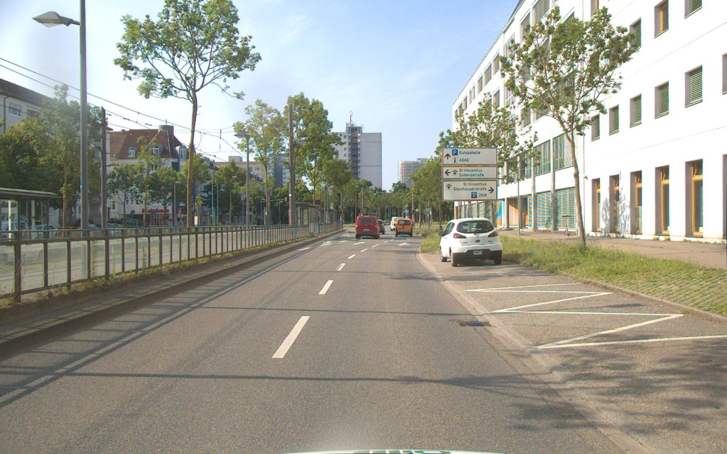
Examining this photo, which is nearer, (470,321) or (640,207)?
(470,321)

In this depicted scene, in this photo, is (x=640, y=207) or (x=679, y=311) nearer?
(x=679, y=311)

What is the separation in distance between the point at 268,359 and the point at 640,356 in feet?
13.5

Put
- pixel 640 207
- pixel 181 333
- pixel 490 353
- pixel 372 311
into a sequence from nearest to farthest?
pixel 490 353 → pixel 181 333 → pixel 372 311 → pixel 640 207

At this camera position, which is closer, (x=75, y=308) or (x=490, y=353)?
(x=490, y=353)

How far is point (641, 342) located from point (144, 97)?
15.0m

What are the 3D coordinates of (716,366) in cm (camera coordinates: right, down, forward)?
(350, 138, 616)

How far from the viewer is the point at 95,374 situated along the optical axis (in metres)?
5.94

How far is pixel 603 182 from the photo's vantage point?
3378cm

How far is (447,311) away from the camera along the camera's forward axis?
1063 centimetres

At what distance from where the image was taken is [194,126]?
59.9ft

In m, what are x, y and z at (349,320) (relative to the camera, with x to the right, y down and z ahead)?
(-0.31, 1.45, 9.56)

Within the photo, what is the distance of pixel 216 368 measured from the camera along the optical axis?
6379 mm

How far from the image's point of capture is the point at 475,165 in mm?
30212

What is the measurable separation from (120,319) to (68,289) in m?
1.24

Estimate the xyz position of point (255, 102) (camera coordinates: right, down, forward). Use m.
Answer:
(-6.01, -6.08, 32.20)

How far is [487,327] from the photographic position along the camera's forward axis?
9130 mm

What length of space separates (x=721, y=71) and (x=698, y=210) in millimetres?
5510

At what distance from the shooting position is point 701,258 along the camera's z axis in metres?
15.9

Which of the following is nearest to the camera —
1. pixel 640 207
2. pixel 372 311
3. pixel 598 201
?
pixel 372 311

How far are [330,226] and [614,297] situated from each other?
58928 millimetres

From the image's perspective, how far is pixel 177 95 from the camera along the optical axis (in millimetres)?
17172

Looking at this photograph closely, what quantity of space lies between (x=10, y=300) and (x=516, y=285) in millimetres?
10086
